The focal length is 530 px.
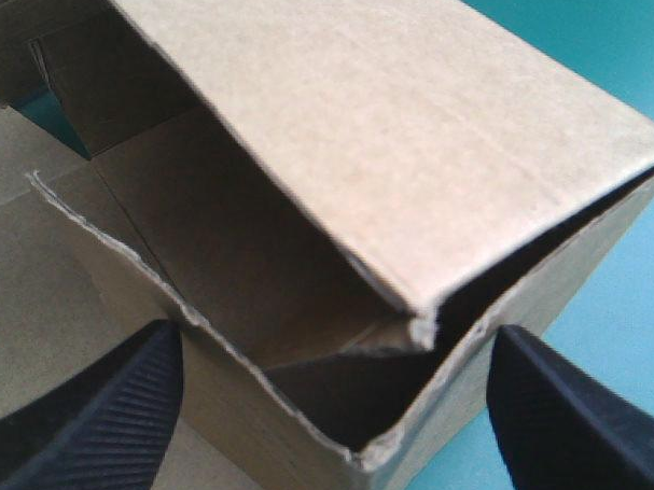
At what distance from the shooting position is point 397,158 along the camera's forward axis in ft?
0.386

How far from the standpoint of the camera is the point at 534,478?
0.331 feet

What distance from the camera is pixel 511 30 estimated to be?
1.451 ft

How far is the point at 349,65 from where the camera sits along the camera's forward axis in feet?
0.452

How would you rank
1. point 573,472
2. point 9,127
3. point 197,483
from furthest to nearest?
point 9,127, point 197,483, point 573,472

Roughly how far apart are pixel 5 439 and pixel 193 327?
4.5cm

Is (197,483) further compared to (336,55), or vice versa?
(197,483)

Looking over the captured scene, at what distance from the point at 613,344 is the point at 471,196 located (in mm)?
230

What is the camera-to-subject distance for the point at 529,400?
0.334 ft

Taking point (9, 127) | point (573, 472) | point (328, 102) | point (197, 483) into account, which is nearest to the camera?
point (573, 472)

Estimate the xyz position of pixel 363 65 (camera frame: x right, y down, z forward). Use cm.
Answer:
(1.0, -4.7, 13.8)

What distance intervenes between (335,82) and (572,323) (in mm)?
231

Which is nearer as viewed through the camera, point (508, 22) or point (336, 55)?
point (336, 55)

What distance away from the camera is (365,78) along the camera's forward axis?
0.442ft

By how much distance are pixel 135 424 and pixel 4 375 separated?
23.1cm

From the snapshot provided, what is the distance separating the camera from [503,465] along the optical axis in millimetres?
258

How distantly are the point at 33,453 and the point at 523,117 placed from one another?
4.75 inches

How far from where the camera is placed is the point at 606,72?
16.22 inches

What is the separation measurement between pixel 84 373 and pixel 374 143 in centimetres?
7.4

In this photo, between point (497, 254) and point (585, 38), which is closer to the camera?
point (497, 254)

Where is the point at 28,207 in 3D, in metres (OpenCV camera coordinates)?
(-0.189, -0.024, 0.342)

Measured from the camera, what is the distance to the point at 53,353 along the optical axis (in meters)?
0.290

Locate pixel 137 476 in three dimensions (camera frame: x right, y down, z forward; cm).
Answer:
(-3.5, 4.3, 10.1)
